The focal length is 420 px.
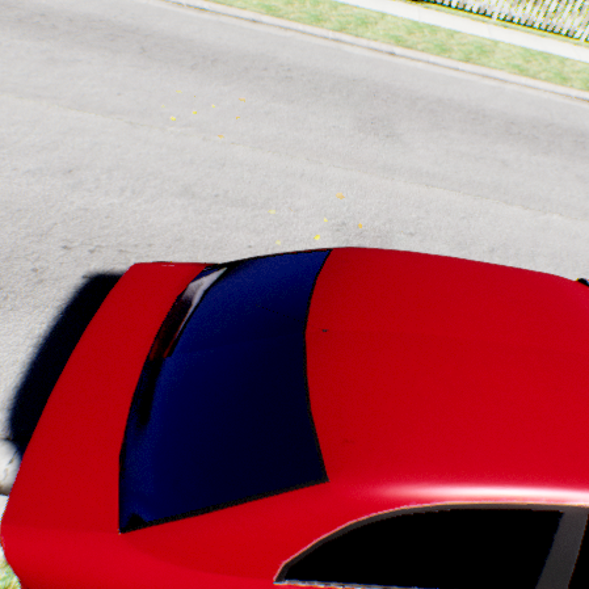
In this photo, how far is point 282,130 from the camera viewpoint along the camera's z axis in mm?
5987

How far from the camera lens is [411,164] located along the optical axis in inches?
229

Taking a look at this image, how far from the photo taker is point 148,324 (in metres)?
2.28

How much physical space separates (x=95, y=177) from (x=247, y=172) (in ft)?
5.43

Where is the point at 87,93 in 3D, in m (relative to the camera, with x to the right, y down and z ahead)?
(-2.72, -2.67, 5.99)

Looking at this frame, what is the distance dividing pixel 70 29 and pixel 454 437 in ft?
27.8

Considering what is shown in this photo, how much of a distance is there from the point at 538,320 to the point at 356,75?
6.88 meters

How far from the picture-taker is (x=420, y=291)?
2020mm

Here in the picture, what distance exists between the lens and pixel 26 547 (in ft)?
5.31

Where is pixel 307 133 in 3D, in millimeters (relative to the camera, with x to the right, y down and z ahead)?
(218, -2290, 6023)

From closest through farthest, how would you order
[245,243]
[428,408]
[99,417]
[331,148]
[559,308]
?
1. [428,408]
2. [99,417]
3. [559,308]
4. [245,243]
5. [331,148]

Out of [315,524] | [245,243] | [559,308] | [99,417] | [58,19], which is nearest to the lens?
[315,524]

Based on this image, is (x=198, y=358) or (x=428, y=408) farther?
(x=198, y=358)

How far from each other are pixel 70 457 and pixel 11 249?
303 cm

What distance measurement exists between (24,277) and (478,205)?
5091mm

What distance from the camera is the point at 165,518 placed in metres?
1.58

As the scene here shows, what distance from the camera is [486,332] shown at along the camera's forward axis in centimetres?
186

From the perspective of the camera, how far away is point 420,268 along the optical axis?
217 centimetres

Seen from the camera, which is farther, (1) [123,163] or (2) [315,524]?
(1) [123,163]

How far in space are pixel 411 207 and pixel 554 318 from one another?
340 cm

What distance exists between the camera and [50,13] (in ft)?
24.5

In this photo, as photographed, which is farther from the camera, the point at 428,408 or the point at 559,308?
the point at 559,308

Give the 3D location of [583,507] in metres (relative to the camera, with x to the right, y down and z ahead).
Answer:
(1.06, 0.78, 1.42)
